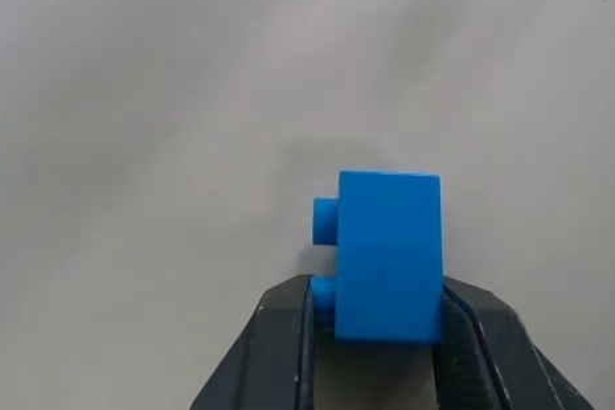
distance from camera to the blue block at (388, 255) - 3 in
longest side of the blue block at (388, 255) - 1 in
